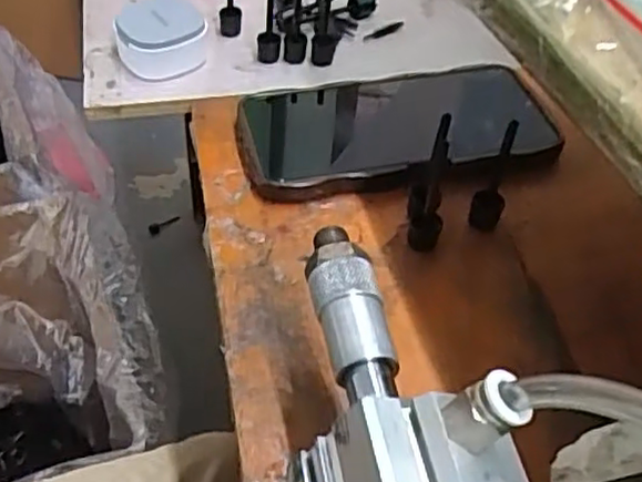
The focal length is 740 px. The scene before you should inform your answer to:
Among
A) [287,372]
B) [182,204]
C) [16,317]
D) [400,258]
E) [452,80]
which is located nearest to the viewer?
[287,372]

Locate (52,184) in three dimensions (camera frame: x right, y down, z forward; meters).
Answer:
(-0.298, -0.063, 0.787)

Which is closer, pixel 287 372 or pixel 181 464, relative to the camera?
pixel 287 372

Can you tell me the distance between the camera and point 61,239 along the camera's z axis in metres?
0.723

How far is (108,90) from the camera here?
1.435ft

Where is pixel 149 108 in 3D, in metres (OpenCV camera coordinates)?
(-0.105, -0.081, 0.436)

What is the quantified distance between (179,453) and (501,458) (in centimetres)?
32.4

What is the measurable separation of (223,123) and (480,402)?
26.8 centimetres

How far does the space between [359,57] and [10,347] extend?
19.67 inches

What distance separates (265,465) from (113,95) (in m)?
0.251

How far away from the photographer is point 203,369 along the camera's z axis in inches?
44.82

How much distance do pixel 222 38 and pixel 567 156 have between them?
0.225m

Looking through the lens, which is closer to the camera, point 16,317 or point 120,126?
point 16,317

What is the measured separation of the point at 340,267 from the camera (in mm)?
262

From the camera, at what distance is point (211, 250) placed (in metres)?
0.359

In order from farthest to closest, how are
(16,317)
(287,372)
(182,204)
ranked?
(182,204) > (16,317) > (287,372)

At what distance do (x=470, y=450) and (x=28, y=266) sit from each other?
2.108ft

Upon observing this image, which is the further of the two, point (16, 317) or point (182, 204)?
point (182, 204)

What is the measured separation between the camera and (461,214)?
1.236 ft

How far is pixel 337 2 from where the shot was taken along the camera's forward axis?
0.500 metres

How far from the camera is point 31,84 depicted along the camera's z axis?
99.9 centimetres

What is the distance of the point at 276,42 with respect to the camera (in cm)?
45.7

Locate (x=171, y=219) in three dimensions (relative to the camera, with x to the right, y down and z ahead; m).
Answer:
(-0.274, -0.039, 1.318)
